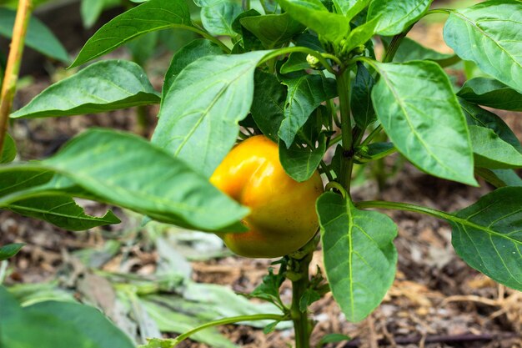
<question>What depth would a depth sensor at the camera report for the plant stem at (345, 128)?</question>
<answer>0.650 m</answer>
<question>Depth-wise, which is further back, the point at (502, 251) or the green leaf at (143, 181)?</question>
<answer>the point at (502, 251)</answer>
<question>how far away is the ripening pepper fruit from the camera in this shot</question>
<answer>0.631 m</answer>
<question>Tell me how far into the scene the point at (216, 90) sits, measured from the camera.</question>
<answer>0.587 m</answer>
